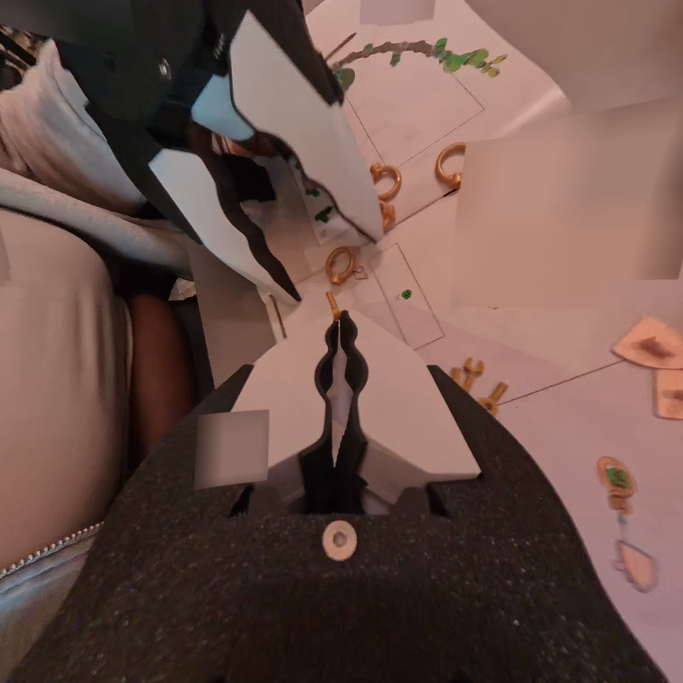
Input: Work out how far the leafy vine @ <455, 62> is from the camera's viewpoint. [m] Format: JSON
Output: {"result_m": 0.155}
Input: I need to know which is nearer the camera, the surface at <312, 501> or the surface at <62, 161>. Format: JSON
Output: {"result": "surface at <312, 501>"}
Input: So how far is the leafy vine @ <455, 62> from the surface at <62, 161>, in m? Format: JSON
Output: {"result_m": 0.293}
